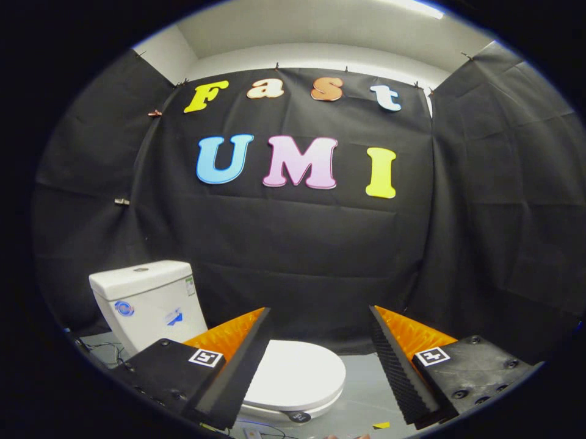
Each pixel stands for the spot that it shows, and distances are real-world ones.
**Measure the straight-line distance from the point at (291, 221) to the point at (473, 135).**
That's roughly 41.7 in.

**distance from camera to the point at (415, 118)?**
It's roughly 34.9 in from the lens.

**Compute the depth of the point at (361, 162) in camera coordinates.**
The camera is 35.4 in from the point at (361, 162).

